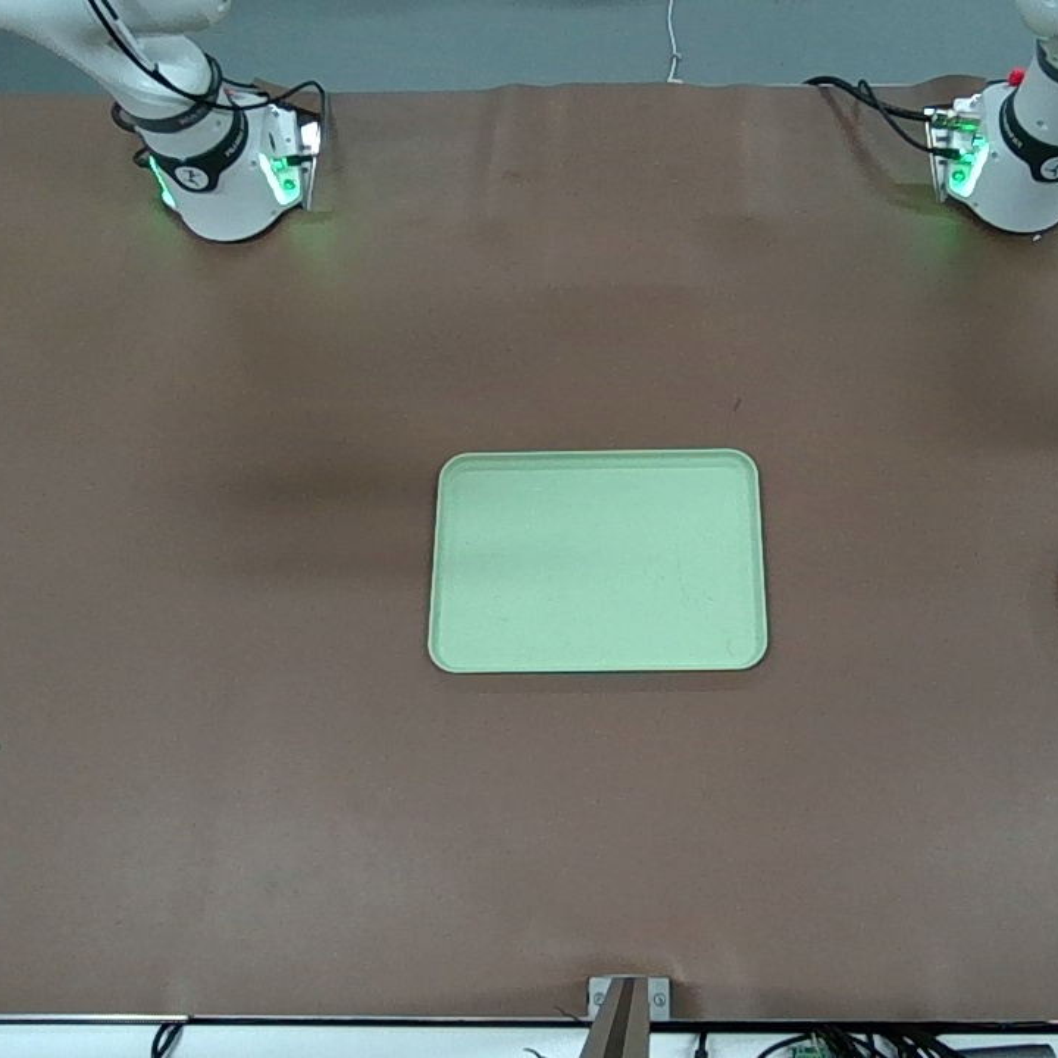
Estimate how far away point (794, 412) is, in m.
1.197
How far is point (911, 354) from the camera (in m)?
1.229
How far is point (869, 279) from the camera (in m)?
1.267
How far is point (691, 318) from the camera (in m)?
1.245
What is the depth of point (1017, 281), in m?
1.257
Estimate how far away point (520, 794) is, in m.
1.044
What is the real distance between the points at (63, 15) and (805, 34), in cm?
201.0
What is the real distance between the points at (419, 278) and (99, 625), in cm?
58.0
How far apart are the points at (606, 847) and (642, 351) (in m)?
0.602
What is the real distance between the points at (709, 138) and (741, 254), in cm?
19.0
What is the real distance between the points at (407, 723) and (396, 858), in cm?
14.2
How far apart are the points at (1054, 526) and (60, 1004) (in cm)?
118.7
